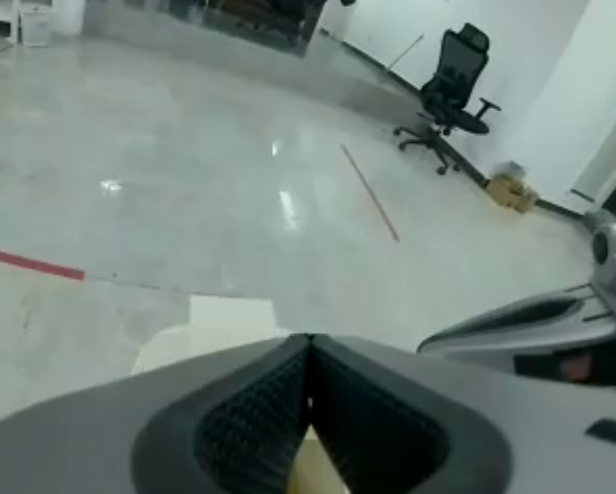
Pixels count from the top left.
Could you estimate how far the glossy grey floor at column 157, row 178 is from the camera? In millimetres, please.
1059 millimetres

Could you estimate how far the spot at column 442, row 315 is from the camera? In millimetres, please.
1120 millimetres

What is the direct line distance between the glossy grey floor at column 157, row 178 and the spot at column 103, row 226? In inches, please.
12.2 inches

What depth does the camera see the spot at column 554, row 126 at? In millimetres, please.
2187 millimetres

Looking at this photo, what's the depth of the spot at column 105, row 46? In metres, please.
1.782 metres

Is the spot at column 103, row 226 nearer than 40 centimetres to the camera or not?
nope

